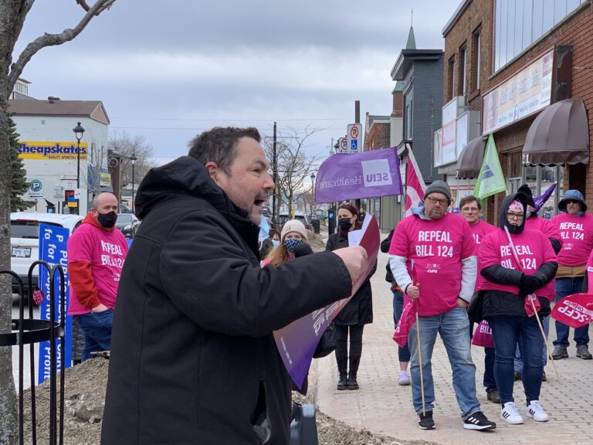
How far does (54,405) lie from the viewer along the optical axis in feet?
12.1

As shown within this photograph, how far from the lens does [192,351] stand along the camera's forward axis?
2.07m

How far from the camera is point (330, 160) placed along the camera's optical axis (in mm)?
7527

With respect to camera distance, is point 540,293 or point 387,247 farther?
point 387,247

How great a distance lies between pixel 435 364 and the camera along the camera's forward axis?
8.76 metres

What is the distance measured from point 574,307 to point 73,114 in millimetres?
68875

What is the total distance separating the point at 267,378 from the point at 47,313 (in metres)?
5.56

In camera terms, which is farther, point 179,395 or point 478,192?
point 478,192

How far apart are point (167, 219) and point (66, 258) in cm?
532

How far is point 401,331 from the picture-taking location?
652 cm

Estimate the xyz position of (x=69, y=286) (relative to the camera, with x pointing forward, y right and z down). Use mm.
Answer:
(6664, -2105, 592)

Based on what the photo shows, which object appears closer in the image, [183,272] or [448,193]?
[183,272]

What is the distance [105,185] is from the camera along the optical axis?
64.1 meters

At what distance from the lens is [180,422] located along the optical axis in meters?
2.07

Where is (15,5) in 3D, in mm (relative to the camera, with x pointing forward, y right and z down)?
(4105, -1611, -1244)

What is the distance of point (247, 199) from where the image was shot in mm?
2348

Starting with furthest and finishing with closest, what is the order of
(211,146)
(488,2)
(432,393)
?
1. (488,2)
2. (432,393)
3. (211,146)

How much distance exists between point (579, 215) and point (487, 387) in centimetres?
338

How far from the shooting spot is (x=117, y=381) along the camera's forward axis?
7.16 feet

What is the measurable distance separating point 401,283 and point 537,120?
8095mm

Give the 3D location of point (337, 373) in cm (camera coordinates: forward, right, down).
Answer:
(853, 48, 180)

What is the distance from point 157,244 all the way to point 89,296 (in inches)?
176

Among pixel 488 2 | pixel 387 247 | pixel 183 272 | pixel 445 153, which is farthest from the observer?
pixel 445 153
